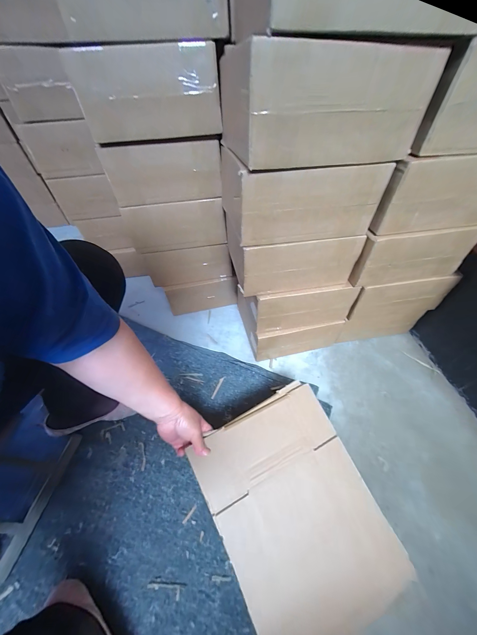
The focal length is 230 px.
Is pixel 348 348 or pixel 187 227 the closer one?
pixel 187 227

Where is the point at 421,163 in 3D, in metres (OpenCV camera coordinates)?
(0.295, -0.248, 0.371)

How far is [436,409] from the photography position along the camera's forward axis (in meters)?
0.616

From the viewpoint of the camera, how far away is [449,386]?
65.0 cm

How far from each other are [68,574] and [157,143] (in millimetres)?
851

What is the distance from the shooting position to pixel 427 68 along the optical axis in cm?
28.8

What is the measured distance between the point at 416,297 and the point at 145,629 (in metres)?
0.873

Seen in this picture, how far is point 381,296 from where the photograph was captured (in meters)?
0.585

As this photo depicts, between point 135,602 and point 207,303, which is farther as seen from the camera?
point 207,303

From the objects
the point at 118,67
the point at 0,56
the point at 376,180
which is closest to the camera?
the point at 376,180

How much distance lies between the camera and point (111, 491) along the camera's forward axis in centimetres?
50.6

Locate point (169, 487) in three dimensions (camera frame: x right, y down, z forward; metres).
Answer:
(-0.152, 0.374, 0.509)

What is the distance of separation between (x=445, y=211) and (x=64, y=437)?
1001 mm

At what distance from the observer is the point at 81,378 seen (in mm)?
329

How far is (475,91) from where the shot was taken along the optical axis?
1.004 feet

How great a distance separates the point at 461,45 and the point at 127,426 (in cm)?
88.2

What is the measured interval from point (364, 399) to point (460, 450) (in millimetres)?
224

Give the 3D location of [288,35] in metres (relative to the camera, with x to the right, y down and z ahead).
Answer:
(0.057, -0.322, 0.264)

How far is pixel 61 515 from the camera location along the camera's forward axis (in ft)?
1.574

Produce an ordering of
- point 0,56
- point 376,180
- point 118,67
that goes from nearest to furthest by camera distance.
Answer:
point 376,180 → point 118,67 → point 0,56

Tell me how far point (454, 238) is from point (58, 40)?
3.037 ft

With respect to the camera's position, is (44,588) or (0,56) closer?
(44,588)

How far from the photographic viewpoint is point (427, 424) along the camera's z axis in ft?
1.952
